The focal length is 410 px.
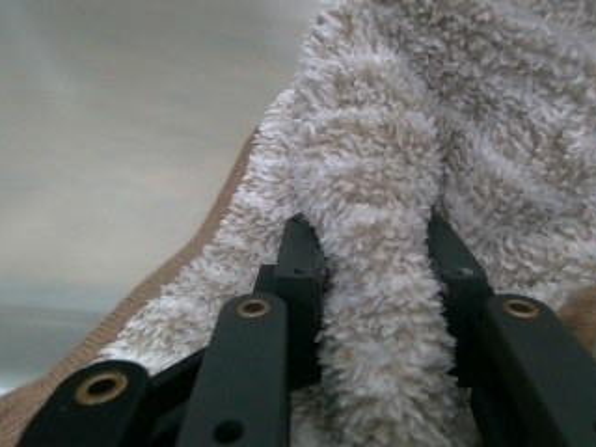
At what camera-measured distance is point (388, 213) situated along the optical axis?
8.3 centimetres

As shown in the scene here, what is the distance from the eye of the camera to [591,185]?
0.304ft

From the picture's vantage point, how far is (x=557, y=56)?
0.086 m

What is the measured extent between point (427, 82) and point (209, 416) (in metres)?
0.088

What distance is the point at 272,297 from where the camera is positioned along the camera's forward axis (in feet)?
0.244

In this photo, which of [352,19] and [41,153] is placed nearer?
[352,19]

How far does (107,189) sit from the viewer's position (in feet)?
0.567

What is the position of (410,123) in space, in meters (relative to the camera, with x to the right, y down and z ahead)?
(0.026, -0.023, 0.092)

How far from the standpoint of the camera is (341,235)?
3.29 inches

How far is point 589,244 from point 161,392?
0.102 m

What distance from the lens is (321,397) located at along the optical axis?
0.075m

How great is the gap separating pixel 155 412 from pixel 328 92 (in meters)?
0.074

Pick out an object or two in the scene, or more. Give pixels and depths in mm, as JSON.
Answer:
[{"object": "fluffy beige towel", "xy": [496, 140], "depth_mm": 97}]

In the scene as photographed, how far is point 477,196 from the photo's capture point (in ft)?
0.332

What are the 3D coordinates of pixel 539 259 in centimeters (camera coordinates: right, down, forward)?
(6.2, 0.9, 10.0)

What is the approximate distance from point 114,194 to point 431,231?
0.134 m

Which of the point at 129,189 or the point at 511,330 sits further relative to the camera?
the point at 129,189

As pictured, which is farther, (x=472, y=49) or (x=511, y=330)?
(x=472, y=49)
